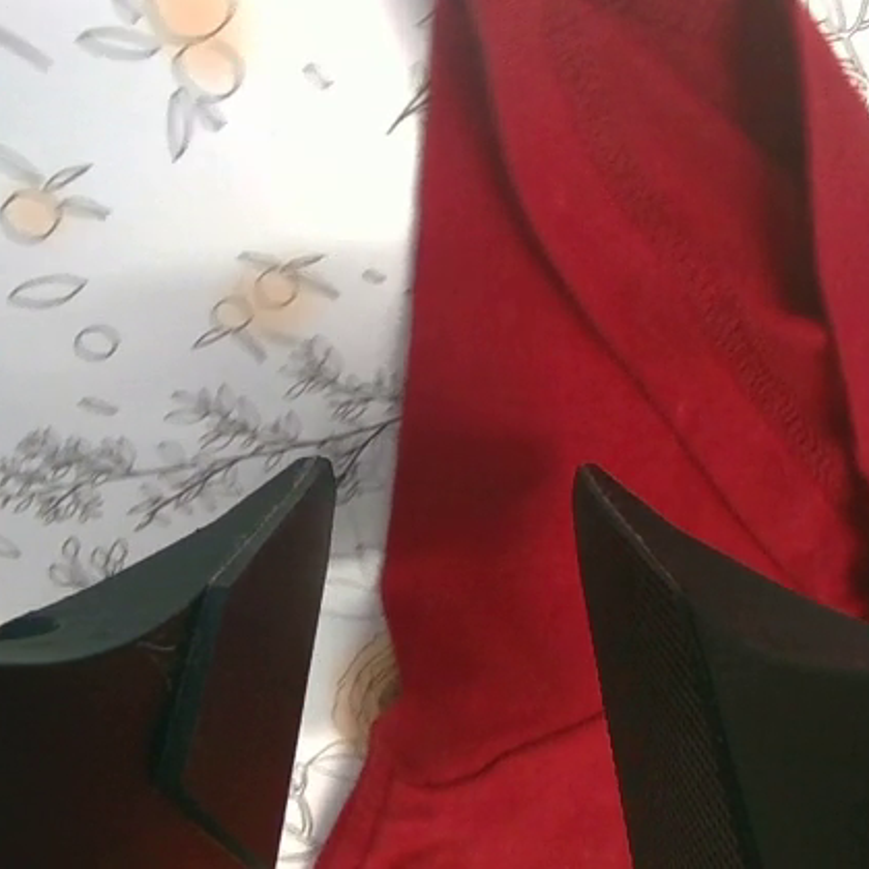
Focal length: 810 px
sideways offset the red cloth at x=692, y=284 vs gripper right 4.4 cm
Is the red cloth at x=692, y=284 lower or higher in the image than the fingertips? higher
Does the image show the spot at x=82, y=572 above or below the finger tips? below
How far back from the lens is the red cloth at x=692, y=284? 14.7 cm
